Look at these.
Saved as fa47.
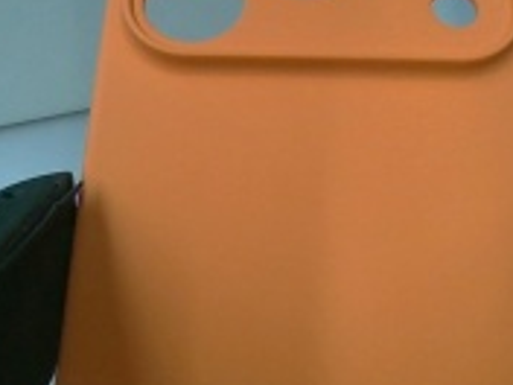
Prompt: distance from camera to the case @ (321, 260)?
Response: approximately 0.09 metres

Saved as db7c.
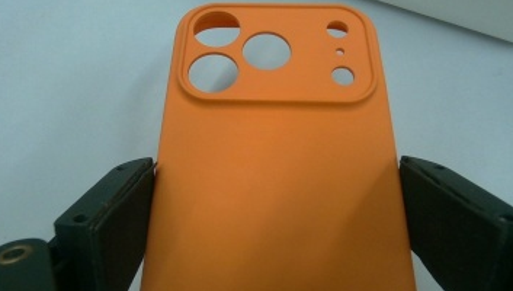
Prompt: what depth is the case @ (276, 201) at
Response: approximately 0.08 metres

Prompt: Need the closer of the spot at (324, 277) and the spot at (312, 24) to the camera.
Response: the spot at (324, 277)

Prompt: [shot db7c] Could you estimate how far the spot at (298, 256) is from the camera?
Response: approximately 0.08 metres

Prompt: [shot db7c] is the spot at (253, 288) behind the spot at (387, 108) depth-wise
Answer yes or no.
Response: no

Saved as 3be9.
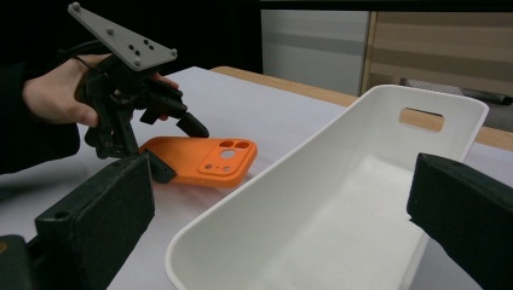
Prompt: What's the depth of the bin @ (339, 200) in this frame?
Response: approximately 0.27 metres

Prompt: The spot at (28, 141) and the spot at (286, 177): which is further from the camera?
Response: the spot at (28, 141)

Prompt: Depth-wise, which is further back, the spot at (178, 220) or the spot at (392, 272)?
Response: the spot at (178, 220)

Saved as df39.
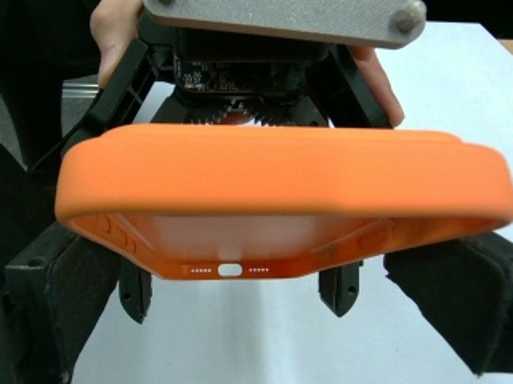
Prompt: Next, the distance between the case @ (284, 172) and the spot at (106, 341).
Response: approximately 0.21 metres

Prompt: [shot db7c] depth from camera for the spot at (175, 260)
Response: approximately 0.08 metres

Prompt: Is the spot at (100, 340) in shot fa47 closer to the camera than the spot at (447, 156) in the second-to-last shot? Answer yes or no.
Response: yes

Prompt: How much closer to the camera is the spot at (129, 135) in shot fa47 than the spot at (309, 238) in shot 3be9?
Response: 0.14 metres

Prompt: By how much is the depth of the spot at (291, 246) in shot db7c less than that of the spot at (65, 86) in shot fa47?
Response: 0.21 metres

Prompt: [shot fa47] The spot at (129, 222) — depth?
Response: approximately 0.09 metres

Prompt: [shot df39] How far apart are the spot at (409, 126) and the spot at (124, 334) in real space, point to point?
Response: approximately 0.34 metres

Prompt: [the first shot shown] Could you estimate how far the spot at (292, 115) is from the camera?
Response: approximately 0.09 metres

